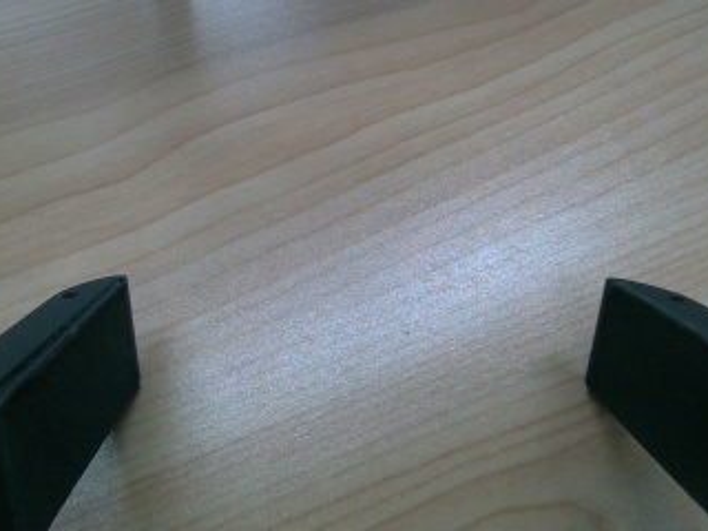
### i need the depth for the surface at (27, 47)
5.4 inches

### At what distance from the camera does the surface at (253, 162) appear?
4.8 inches

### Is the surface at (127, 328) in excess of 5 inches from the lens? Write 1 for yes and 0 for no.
0

